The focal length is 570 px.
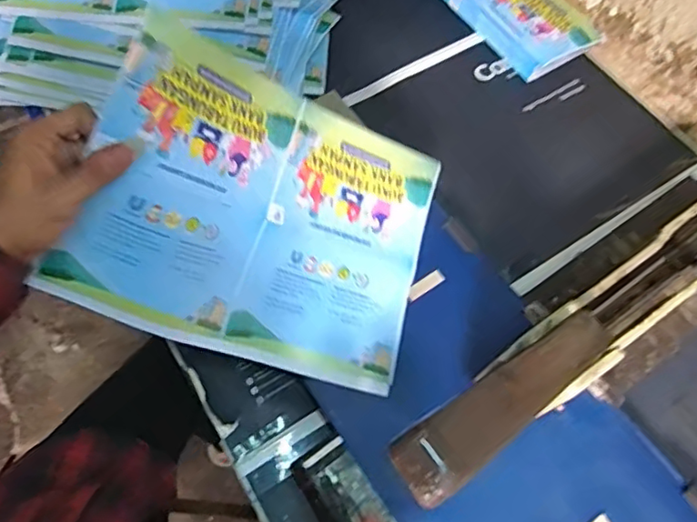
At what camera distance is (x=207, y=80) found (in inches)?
15.80

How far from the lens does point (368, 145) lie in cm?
51.2

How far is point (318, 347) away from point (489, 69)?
41.4cm

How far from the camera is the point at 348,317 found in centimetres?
50.9

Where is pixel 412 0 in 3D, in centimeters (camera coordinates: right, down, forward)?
(8.6, -35.0, 75.0)

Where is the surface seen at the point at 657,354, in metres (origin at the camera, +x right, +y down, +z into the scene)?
(0.272, 0.081, 0.529)

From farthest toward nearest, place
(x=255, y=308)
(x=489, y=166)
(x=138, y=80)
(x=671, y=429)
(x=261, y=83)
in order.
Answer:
(x=489, y=166) → (x=671, y=429) → (x=255, y=308) → (x=261, y=83) → (x=138, y=80)

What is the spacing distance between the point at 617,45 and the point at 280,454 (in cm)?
61.1

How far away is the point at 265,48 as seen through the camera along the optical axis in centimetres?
60.6

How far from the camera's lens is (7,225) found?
35.1 centimetres

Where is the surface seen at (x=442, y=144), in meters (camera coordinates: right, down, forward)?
(0.106, -0.133, 0.648)

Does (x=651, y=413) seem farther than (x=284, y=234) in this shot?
Yes

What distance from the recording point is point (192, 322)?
0.454 m

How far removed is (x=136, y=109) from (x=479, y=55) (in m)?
0.472

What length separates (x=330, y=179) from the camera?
50.2 centimetres

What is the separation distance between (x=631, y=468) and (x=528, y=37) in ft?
1.562

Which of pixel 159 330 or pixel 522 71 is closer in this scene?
pixel 159 330

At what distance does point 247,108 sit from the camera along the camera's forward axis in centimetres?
43.5

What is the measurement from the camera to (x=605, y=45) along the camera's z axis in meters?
0.717

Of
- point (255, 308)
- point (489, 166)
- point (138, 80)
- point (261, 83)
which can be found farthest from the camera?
point (489, 166)

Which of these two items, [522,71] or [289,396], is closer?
[289,396]

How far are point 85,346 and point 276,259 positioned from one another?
102.4cm

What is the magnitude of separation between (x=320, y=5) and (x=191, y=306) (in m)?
0.403
